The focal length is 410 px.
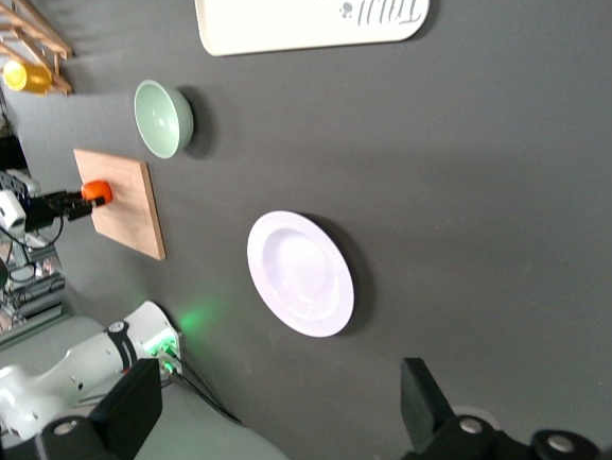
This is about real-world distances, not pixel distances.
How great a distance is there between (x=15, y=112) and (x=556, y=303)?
5.083ft

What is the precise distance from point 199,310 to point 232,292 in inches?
6.40

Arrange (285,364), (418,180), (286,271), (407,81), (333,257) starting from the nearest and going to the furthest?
1. (407,81)
2. (418,180)
3. (333,257)
4. (286,271)
5. (285,364)

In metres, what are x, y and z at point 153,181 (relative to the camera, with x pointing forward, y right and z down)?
(0.902, -0.339, -0.108)

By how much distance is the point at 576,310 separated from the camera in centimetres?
44.6

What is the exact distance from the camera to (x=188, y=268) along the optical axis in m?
0.938

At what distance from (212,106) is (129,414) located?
2.100 feet

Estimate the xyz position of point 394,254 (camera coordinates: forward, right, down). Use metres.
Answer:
(0.570, 0.121, 0.034)

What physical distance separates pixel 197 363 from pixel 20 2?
3.301 feet

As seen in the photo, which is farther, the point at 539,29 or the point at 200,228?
the point at 200,228

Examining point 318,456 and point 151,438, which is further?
point 151,438

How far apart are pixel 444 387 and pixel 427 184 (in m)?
0.300

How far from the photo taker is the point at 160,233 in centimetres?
96.2

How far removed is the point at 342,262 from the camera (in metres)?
0.591

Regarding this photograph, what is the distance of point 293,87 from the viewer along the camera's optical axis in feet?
1.904

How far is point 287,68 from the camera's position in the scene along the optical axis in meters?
0.574

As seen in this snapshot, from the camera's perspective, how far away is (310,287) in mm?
685

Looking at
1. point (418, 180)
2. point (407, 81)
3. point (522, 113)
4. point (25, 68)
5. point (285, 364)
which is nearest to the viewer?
point (522, 113)

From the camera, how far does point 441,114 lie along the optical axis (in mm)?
464

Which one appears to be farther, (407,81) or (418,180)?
(418,180)

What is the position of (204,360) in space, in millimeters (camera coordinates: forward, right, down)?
(1051, -262, 335)

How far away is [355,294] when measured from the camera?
64.1cm

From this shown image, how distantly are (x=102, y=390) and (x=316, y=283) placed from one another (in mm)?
792
